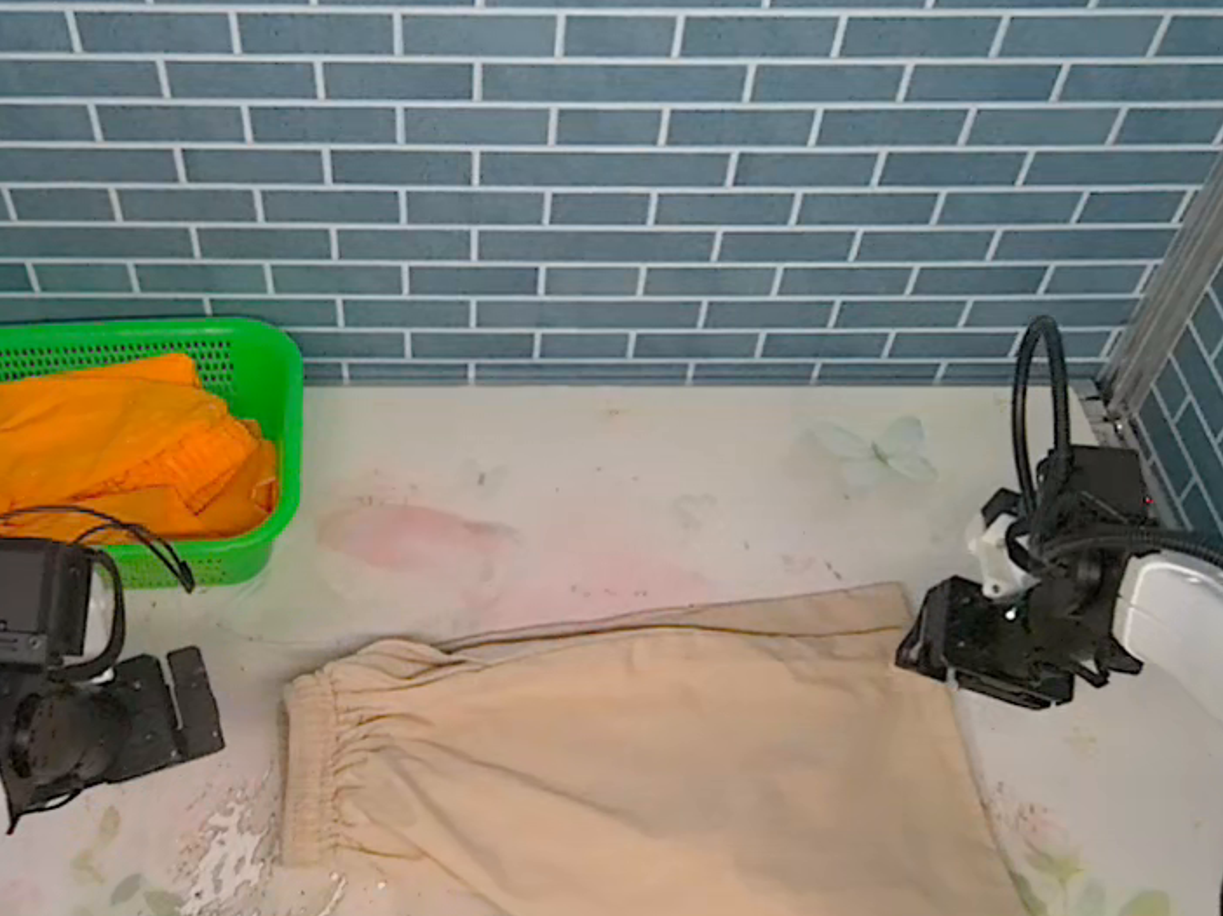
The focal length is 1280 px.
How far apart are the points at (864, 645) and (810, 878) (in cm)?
22.0
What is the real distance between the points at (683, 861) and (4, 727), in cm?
50.2
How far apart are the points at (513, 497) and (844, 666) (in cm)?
33.2
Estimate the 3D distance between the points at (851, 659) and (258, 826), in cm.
48.7
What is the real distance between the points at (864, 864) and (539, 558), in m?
0.365
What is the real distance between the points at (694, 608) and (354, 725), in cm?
31.1
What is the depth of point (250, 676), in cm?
104.3
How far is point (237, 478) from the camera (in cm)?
115.0
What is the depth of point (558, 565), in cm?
111.6
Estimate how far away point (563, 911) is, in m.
0.883
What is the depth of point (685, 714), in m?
1.000
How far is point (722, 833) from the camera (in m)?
0.937
